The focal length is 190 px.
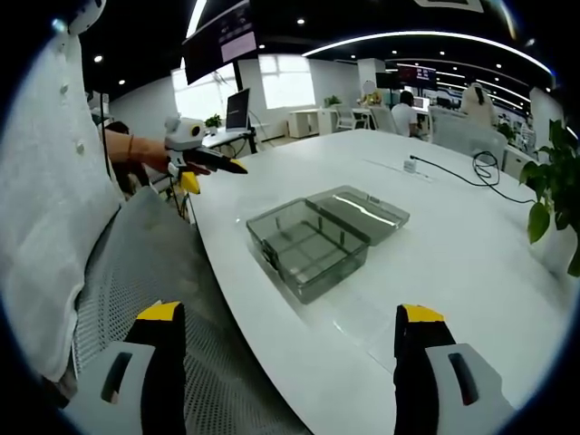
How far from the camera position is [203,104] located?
3.798m

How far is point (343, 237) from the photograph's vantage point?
0.943ft

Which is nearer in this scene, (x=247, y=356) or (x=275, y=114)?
(x=247, y=356)

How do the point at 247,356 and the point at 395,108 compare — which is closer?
the point at 247,356

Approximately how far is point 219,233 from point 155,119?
16.650ft

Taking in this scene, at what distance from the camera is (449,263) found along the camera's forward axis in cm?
22.2

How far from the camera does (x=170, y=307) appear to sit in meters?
0.080

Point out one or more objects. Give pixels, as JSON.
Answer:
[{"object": "grey mesh chair", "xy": [146, 272]}]

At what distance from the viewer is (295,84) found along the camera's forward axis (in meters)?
4.598

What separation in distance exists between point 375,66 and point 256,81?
11.474ft

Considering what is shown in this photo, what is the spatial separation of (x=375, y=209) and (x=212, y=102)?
200.54 inches

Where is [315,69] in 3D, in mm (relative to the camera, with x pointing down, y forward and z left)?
(-4750, 4565, -776)

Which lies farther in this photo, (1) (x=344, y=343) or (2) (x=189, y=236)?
(2) (x=189, y=236)

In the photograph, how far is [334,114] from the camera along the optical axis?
3512 millimetres

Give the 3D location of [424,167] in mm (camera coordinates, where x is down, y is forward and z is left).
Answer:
(-191, 537, -471)

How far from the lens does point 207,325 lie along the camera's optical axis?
7.54 inches

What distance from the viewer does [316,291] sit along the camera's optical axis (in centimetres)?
21.7

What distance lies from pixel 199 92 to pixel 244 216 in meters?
5.031
